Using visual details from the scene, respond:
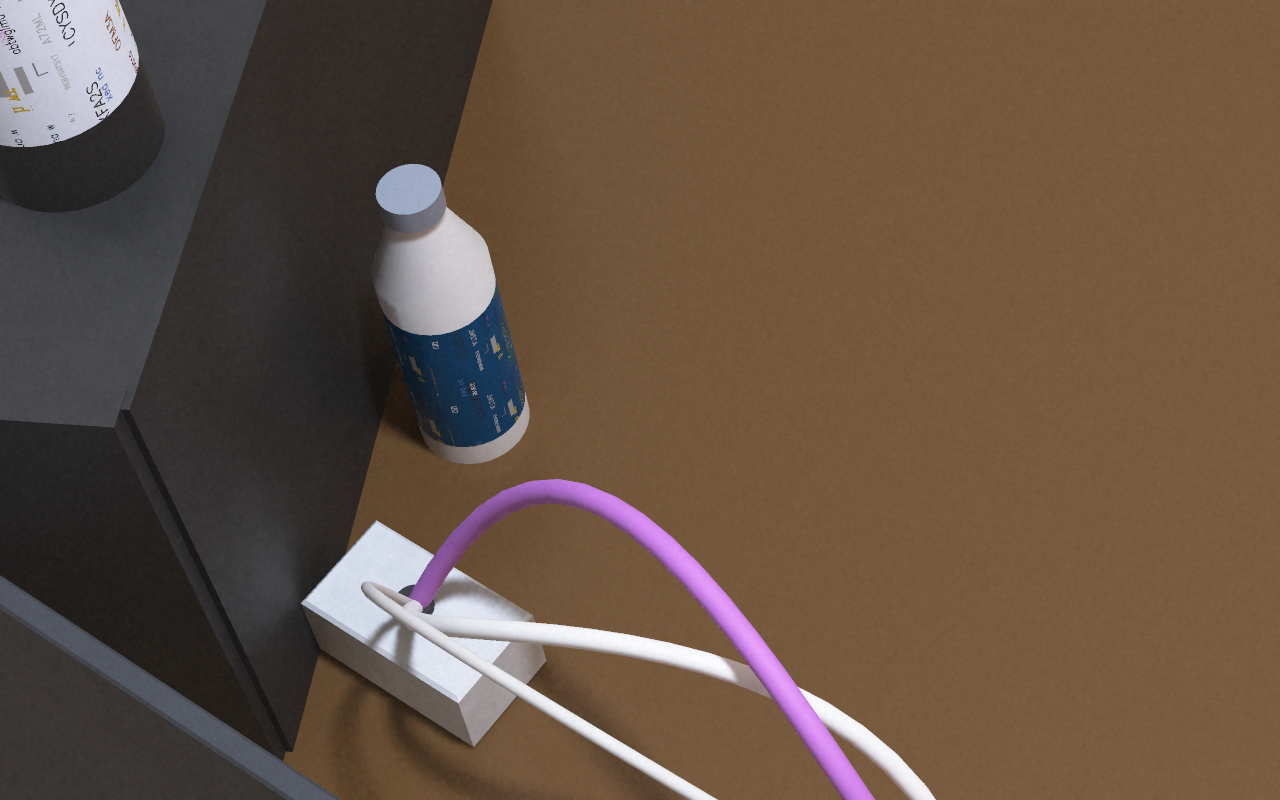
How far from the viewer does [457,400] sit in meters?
1.225

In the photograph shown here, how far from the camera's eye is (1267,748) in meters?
1.127

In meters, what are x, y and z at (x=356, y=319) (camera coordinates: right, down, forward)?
(-0.139, -0.039, 1.240)

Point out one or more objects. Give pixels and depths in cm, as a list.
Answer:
- bottle (446,321): 117.6 cm

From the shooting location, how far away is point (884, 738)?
45.36 inches

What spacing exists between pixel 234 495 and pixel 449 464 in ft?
0.665

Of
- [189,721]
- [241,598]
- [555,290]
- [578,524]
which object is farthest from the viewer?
[555,290]

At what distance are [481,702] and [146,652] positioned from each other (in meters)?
0.155

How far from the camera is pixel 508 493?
107.5 cm

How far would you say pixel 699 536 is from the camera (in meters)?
1.228

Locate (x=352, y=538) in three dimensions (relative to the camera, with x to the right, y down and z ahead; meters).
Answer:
(-0.142, 0.068, 1.251)

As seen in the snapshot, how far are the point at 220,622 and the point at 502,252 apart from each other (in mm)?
331

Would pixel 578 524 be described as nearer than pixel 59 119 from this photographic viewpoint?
No

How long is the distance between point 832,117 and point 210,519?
1.554 feet

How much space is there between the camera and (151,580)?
1.051 metres

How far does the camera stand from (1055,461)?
1.229m

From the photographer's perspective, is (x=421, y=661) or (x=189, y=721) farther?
(x=421, y=661)

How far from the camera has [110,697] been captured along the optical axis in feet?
2.300
